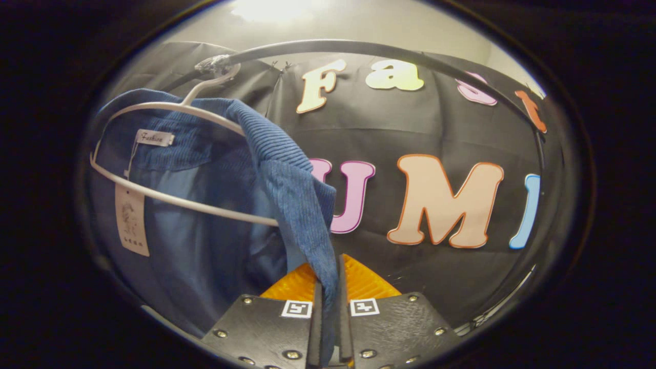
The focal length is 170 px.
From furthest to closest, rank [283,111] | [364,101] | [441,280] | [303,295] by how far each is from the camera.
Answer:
1. [283,111]
2. [364,101]
3. [441,280]
4. [303,295]

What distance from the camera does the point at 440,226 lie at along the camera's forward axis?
377 mm

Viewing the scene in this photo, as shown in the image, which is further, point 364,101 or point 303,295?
point 364,101

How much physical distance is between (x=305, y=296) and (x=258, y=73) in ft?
3.461

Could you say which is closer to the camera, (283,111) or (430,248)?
(430,248)

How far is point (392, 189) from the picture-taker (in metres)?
0.450

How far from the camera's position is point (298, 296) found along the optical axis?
0.074 m

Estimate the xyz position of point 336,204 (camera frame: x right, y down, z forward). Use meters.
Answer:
(0.025, 0.058, 0.542)

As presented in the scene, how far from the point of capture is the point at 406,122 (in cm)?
43.5

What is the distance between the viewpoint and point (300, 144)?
2.045 ft

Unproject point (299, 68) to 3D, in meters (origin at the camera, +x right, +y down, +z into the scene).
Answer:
(-0.171, -0.779, 0.684)

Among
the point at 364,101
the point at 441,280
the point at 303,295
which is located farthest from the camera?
the point at 364,101

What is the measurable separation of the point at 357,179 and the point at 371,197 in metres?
0.075

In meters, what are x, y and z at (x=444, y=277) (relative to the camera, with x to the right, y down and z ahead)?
(0.378, 0.329, 0.359)

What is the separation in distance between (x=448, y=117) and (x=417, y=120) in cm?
11.6

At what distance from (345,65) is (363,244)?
862mm

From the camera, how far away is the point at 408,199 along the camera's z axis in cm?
41.8

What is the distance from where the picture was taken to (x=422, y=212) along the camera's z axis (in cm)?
39.7

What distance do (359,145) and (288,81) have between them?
652mm

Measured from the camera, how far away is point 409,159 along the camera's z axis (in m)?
0.402

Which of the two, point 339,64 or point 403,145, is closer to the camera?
point 403,145

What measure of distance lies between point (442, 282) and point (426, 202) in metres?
0.332

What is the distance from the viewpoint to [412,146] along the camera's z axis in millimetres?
423
